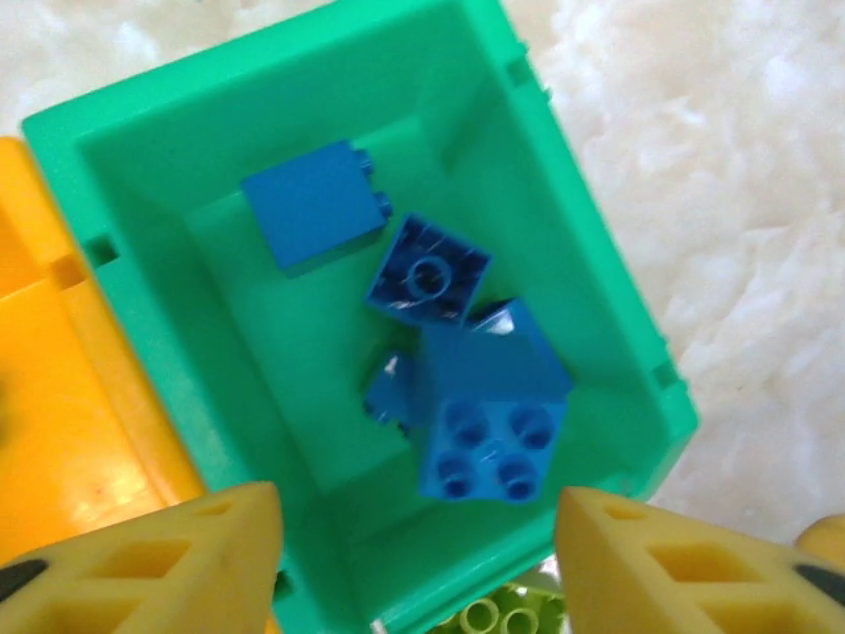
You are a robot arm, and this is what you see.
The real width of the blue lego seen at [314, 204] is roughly 38 mm.
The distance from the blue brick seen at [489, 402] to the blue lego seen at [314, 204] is 86 mm.
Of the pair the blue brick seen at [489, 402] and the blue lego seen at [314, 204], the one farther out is the blue lego.
